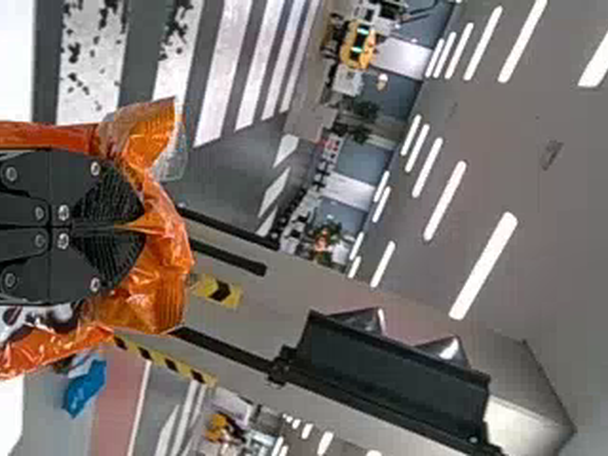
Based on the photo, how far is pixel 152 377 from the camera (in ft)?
13.764

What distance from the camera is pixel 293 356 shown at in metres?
1.585

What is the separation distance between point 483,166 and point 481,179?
0.229 meters

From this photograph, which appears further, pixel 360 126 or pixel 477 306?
pixel 360 126

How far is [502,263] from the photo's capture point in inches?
147.33

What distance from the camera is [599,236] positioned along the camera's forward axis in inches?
103.41

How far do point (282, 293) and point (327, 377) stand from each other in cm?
101.3

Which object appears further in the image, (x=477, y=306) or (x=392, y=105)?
(x=392, y=105)

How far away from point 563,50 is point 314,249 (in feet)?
24.082

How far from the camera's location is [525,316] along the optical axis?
3.073 meters

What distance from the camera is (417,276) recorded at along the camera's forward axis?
6.145 m

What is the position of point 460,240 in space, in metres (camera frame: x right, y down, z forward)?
(1.831, 0.146, 4.985)

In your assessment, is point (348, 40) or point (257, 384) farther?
point (348, 40)

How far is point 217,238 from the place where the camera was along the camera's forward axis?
298.2 cm

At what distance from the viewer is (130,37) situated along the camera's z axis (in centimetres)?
179.0

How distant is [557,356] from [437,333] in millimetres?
685

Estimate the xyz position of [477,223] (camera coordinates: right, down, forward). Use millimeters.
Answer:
(1892, -52, 4650)
